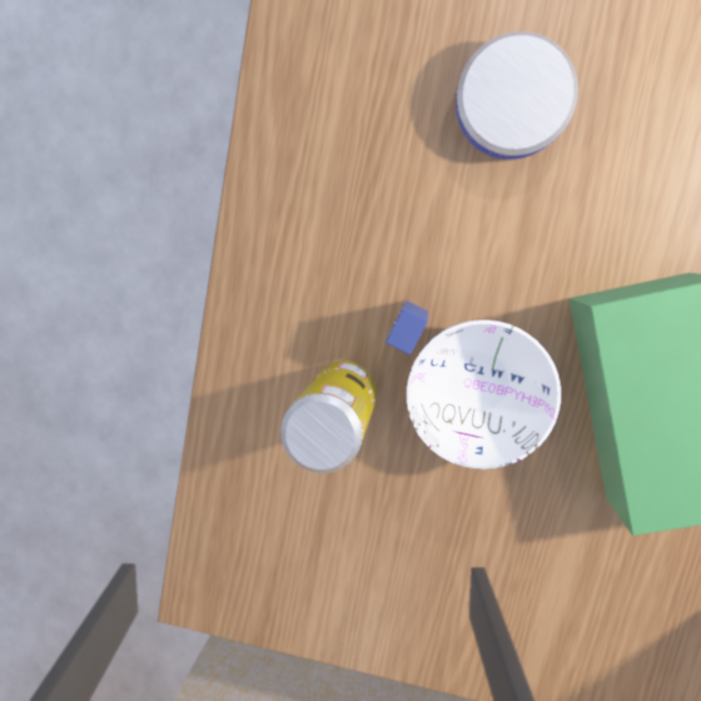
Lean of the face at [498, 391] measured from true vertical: 89°
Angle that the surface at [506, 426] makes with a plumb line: 45°
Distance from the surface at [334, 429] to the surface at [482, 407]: 167 mm
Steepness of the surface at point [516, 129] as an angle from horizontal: 0°
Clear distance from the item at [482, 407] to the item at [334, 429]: 27 mm
